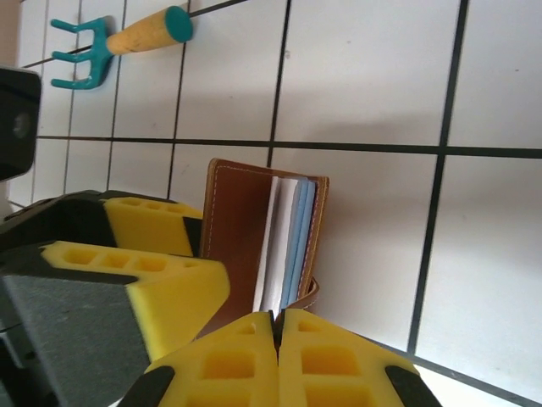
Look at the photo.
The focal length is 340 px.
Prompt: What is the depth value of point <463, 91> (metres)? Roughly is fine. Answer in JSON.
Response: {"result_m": 0.15}

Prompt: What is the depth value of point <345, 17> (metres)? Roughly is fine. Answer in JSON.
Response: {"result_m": 0.18}

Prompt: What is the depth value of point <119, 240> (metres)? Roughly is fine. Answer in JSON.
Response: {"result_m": 0.17}

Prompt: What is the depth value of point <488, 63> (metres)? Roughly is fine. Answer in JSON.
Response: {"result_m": 0.14}

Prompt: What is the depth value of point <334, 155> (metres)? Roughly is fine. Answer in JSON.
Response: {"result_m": 0.19}

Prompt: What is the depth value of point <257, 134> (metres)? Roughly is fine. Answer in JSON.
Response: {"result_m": 0.22}

